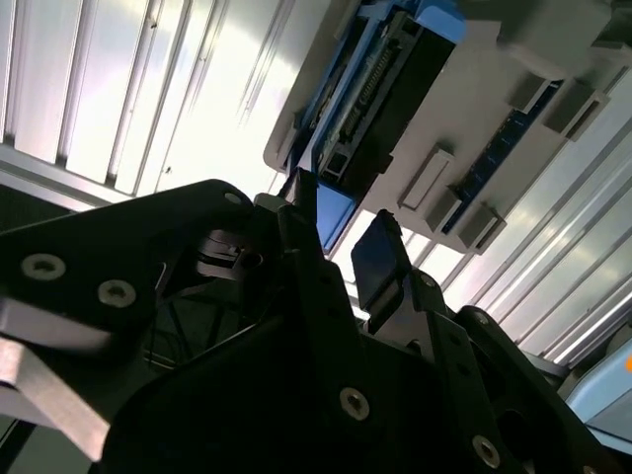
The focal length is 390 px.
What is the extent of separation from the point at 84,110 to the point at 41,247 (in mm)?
276

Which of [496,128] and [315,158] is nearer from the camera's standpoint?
[315,158]

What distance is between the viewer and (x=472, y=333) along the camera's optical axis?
0.386 ft

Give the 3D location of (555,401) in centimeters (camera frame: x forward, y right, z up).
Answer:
(9.8, 6.1, -4.2)

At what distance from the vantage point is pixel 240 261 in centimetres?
11.1

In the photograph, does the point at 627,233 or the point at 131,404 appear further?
the point at 627,233

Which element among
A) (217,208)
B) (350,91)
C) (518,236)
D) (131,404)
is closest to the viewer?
(131,404)

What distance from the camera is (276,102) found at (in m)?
0.30

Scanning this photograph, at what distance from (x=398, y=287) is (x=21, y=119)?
1.069 feet

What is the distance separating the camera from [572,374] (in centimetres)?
42.8

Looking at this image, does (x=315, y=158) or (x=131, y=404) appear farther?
(x=315, y=158)

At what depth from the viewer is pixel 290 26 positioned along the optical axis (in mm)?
270

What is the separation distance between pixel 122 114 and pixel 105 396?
0.29 meters

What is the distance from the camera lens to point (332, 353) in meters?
0.07

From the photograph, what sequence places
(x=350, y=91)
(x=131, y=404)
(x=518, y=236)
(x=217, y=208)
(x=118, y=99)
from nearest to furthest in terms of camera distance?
(x=131, y=404) < (x=217, y=208) < (x=350, y=91) < (x=118, y=99) < (x=518, y=236)

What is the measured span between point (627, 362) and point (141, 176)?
49.3 centimetres

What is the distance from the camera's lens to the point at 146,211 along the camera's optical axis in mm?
92

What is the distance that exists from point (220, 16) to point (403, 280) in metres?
0.24

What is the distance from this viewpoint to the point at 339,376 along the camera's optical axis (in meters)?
0.07

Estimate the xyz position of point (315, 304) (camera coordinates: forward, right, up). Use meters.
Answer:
(0.085, 0.000, -0.015)

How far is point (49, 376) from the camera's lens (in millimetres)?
65

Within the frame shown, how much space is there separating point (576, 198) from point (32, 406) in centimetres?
39.5

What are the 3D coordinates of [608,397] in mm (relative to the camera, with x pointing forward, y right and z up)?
(414, 315, -175)
